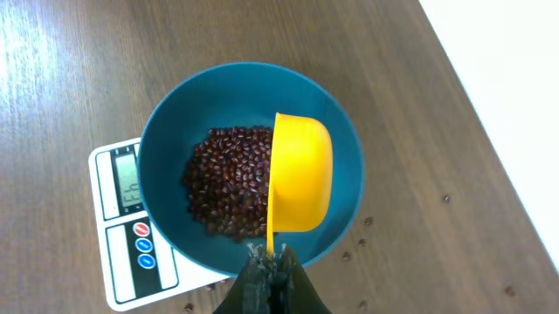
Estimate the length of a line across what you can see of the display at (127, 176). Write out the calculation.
Actual size ≈ 4.9 cm
Edges: (124, 155), (131, 204)
Size in pixels = sqrt((131 - 124)^2 + (204 - 155)^2) = 49 px
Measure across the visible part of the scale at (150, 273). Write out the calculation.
Actual size ≈ 15.4 cm
Edges: (120, 142), (169, 296)
Size in pixels = sqrt((169 - 120)^2 + (296 - 142)^2) = 162 px
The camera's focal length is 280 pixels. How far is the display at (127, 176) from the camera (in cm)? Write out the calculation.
Depth = focal length * actual size / size in pixels = 280 * 4.9 / 49 = 28.0 cm
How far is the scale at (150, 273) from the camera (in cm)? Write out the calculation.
Depth = focal length * actual size / size in pixels = 280 * 15.4 / 162 = 26.6 cm
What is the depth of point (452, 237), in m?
0.334
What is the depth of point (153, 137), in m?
0.212
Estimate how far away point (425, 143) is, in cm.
36.8
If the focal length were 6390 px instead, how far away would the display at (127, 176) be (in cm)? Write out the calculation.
Depth = focal length * actual size / size in pixels = 6390 * 4.9 / 49 = 639.0 cm
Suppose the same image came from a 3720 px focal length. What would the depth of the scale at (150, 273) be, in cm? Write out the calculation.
Depth = focal length * actual size / size in pixels = 3720 * 15.4 / 162 = 353.6 cm
